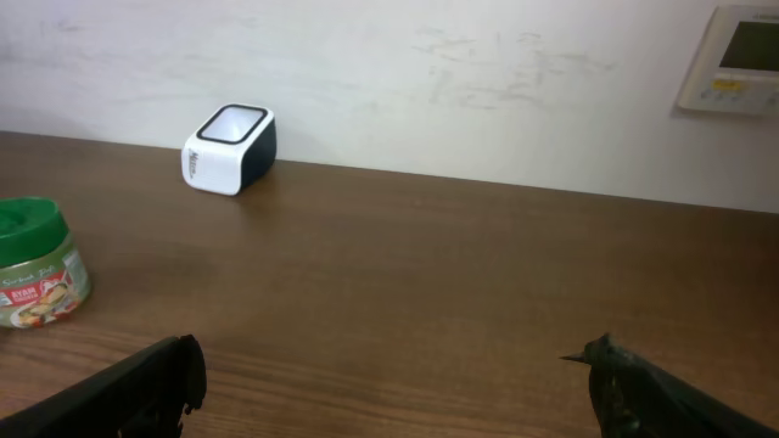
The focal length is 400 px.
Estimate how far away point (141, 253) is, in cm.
40.2
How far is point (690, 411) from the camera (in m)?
0.065
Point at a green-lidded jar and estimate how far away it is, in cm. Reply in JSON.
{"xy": [44, 279], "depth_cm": 29.5}
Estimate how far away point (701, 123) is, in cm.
54.1
